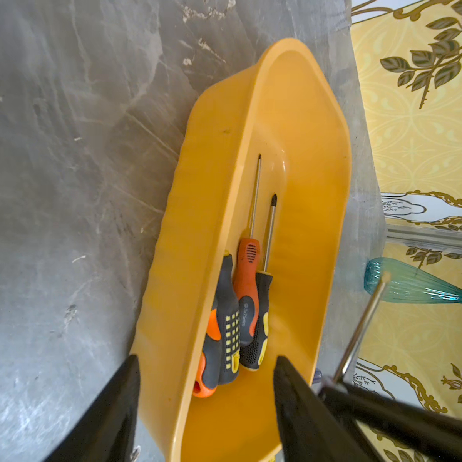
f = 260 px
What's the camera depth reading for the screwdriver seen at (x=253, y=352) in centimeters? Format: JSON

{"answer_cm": 23.1}

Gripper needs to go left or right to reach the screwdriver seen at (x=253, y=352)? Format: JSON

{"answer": "right"}

